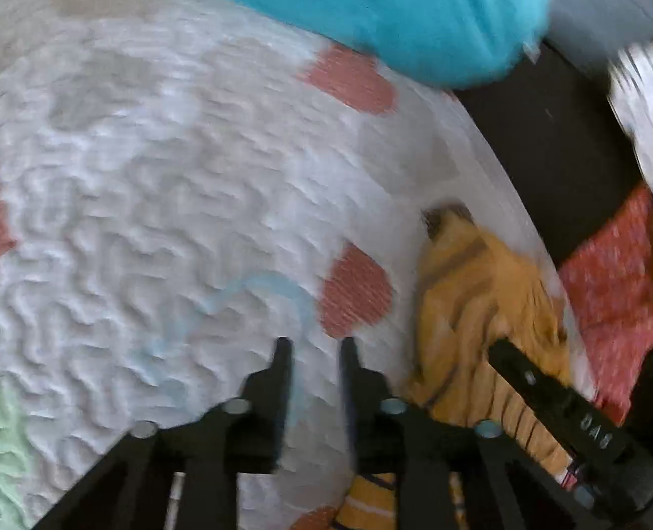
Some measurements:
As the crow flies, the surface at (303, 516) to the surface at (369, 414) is 130 mm.
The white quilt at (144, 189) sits 135 mm from the camera.
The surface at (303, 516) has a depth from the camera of 141 mm.
